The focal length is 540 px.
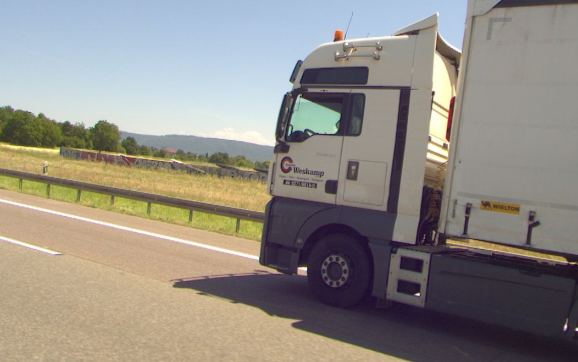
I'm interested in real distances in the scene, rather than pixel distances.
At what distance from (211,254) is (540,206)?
281 inches

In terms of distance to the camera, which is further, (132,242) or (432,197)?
(132,242)

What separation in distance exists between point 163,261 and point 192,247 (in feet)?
7.63

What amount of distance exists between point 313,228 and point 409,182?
1555mm

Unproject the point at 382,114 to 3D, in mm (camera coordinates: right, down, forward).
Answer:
(1243, -848, 7095)

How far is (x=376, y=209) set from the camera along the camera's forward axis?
7161 mm

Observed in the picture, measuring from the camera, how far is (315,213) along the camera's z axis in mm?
7634

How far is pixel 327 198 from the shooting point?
24.9 ft

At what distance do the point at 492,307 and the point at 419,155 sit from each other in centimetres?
199

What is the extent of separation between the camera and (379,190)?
7084 millimetres

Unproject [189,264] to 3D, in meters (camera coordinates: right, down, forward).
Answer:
(-1.71, 1.41, 9.55)

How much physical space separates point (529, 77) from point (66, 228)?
10312mm

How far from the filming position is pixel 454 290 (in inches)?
252

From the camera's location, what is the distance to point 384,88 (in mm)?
7248

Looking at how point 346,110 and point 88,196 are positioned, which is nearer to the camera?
point 346,110

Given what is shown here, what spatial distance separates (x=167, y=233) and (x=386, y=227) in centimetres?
857

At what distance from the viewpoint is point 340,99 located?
743 cm

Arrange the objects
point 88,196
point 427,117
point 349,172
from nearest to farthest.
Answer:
point 427,117, point 349,172, point 88,196

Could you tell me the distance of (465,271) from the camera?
652 cm

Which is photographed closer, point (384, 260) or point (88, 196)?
point (384, 260)

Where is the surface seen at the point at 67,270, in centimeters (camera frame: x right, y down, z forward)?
(-301, 118, 760)

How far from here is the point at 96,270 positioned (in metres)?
7.92

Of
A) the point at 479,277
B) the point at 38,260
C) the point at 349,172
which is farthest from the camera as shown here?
the point at 38,260
